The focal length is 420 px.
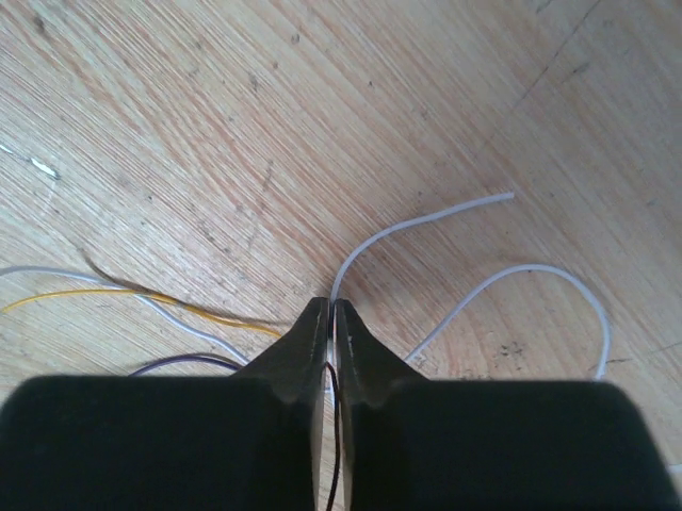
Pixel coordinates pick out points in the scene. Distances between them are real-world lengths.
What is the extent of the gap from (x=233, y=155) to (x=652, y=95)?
128mm

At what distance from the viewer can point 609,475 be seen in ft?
0.094

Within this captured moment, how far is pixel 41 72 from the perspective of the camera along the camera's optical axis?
119 mm

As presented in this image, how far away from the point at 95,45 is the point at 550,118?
0.440 feet

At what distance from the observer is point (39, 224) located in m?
0.141

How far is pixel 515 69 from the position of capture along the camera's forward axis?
0.120 metres

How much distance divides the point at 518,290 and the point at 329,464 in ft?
0.404

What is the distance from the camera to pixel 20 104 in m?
0.123

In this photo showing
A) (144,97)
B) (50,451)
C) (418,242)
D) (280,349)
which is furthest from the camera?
(418,242)

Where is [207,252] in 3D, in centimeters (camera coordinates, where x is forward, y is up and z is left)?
(14.6, 0.2, 4.8)

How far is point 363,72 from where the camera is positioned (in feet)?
0.394

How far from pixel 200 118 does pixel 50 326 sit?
10.4 cm

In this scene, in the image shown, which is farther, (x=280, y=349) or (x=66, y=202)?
(x=66, y=202)

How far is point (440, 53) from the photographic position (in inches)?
4.64

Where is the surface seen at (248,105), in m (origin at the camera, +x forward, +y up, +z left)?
(0.124, 0.045, 0.028)

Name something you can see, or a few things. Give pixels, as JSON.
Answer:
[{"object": "yellow wire", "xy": [113, 291]}, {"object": "pale wire", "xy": [426, 218]}]

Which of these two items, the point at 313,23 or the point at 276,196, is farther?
the point at 276,196

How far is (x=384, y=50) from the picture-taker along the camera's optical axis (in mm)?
118
